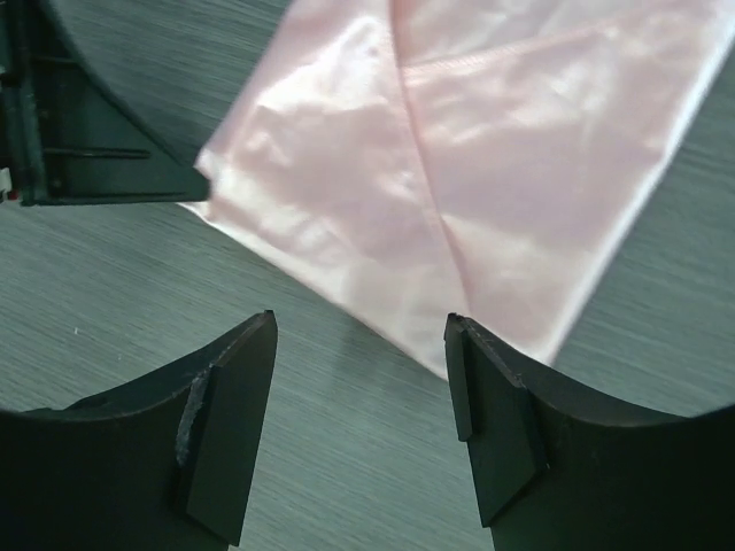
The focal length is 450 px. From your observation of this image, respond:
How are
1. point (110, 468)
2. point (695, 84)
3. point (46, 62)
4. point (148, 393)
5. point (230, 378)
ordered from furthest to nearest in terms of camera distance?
point (695, 84)
point (46, 62)
point (230, 378)
point (148, 393)
point (110, 468)

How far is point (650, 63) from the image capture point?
22.8 cm

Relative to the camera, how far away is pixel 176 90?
0.919 feet

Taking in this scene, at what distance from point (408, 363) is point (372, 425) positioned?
0.130ft

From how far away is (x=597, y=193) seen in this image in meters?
0.233

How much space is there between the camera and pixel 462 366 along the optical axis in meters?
0.138

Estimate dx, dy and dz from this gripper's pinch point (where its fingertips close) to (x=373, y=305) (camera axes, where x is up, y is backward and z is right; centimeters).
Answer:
(0.1, -10.1, 0.5)

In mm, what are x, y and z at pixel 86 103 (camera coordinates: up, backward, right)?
(80, -208, -132)

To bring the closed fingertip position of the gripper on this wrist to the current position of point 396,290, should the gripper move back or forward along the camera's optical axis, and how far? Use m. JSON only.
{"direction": "forward", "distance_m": 0.100}

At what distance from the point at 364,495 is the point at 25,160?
0.231 meters

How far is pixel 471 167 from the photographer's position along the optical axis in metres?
0.247

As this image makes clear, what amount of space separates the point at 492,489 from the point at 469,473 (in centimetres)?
14.6

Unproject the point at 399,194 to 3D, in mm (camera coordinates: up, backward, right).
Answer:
(45, -254, 17)

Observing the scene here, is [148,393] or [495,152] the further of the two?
[495,152]

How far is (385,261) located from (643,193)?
0.457ft

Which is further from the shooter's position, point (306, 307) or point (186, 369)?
point (306, 307)

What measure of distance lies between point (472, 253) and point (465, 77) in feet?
0.324

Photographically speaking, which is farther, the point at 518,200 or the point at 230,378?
the point at 518,200

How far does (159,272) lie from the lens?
0.273m

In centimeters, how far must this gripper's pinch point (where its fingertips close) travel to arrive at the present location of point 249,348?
4.1

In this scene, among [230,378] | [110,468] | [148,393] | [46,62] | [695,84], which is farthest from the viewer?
[695,84]

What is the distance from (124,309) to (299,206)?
127 millimetres

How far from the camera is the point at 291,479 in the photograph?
0.252 metres

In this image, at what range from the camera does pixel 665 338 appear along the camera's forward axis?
22.8cm

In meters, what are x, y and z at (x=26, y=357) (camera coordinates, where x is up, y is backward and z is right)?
(-0.053, -0.283, -0.218)

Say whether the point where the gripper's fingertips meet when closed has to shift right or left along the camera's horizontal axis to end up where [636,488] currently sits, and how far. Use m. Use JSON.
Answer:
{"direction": "right", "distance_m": 0.035}

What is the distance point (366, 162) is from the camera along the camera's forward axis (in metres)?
0.258
